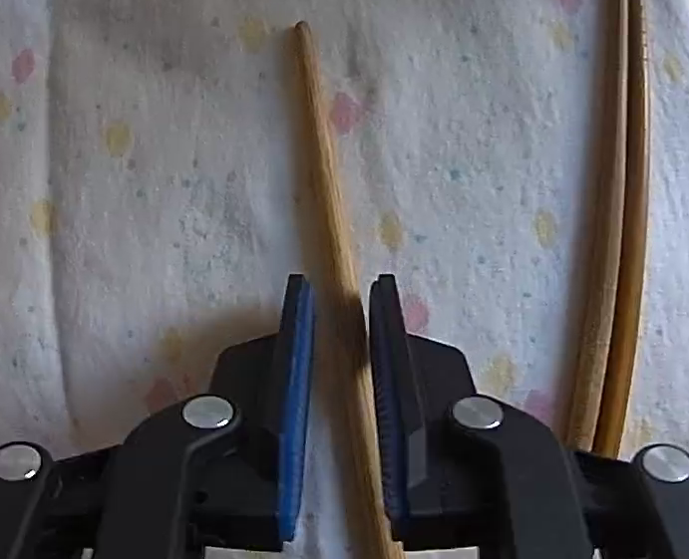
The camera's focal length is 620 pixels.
In this picture, how far from the camera is point x=500, y=92? Measure in cm. Just the number. -> 13.9
I need the actual distance from point x=125, y=311 to point x=500, y=92, not the on-screen one. Measure in cm. Just the number. -> 10.3
Can you tell how far point x=88, y=185 is from the camera? Measure in cm. Just the number. -> 13.6
I'd like the distance from the camera to point x=125, y=311. Measure in cm. Just the number. -> 13.6
So how much further back is point x=350, y=367 than point x=410, y=400, then? Measure in cm. Just the number. -> 5.2
how far away is point x=661, y=121 from the camera in this shot
Measure in cm. Just the number. -> 14.1
